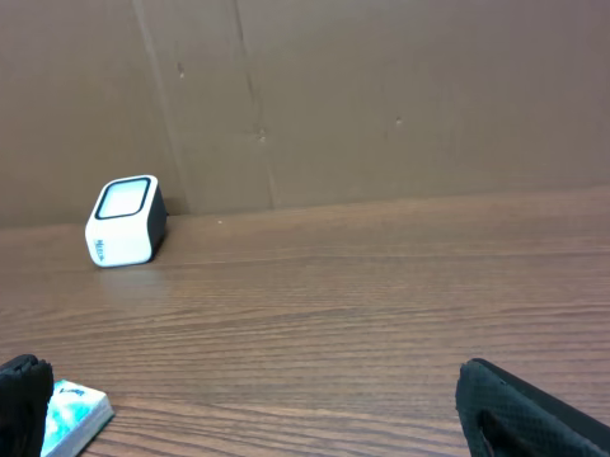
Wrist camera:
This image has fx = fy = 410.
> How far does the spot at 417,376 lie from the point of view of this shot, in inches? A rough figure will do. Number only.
13
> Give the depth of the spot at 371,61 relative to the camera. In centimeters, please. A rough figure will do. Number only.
55
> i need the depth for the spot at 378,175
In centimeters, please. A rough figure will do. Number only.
62
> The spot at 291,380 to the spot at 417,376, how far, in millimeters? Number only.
98
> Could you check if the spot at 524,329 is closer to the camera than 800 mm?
yes
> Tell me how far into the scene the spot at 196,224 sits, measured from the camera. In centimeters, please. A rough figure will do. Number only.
65
